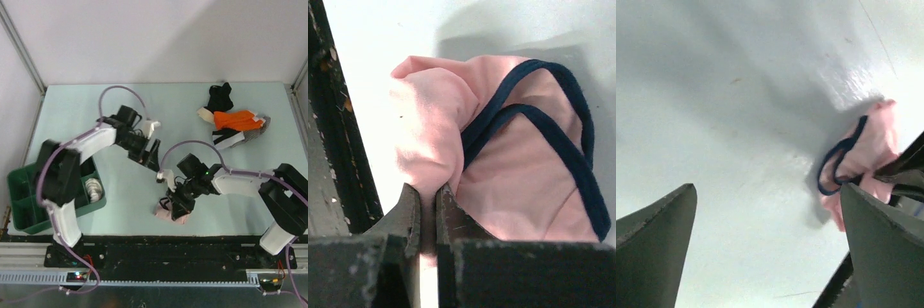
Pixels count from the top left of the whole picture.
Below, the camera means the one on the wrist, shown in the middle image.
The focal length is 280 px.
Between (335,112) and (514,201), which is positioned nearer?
(514,201)

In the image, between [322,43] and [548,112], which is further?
[322,43]

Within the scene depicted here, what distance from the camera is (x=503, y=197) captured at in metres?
0.130

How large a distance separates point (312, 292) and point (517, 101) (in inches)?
4.58

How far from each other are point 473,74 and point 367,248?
110 millimetres

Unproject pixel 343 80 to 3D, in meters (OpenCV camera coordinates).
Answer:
(-0.085, -0.053, 0.190)

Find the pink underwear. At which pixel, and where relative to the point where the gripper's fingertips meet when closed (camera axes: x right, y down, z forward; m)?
(516, 192), offset (0.042, 0.000, -0.019)

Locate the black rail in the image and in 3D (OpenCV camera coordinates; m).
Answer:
[324,128], at (-0.099, -0.018, 0.188)

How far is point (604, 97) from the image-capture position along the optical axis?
0.121 meters

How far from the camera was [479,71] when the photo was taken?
0.130m

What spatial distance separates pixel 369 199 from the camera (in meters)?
0.209

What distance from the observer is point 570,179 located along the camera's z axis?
12.5 cm

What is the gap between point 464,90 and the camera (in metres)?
0.125

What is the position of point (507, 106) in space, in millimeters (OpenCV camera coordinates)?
(20, -22, 131)

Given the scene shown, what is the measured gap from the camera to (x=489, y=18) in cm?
13.0

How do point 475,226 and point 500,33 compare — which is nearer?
point 475,226

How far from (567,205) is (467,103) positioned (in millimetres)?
63

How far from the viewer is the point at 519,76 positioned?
0.124m
